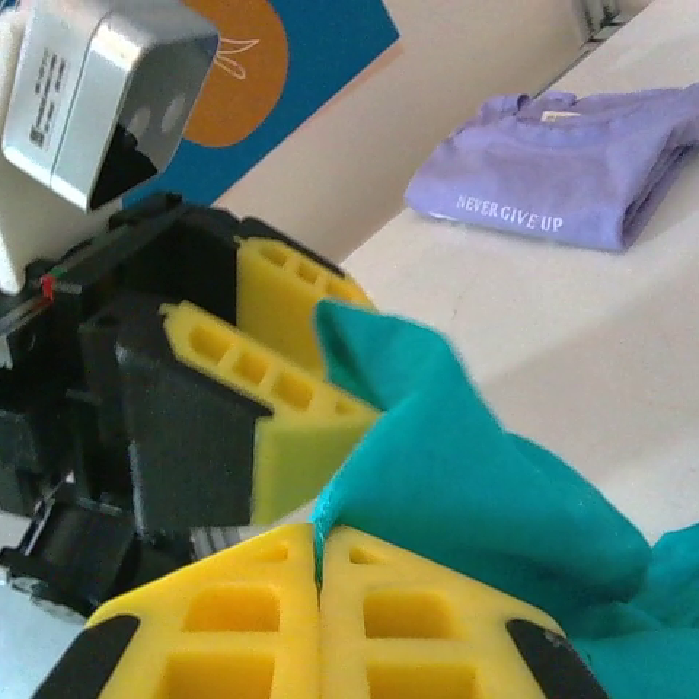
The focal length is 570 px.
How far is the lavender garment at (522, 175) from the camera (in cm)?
50.3
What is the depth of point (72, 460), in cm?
15.3
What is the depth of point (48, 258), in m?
0.16
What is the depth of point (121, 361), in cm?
12.7
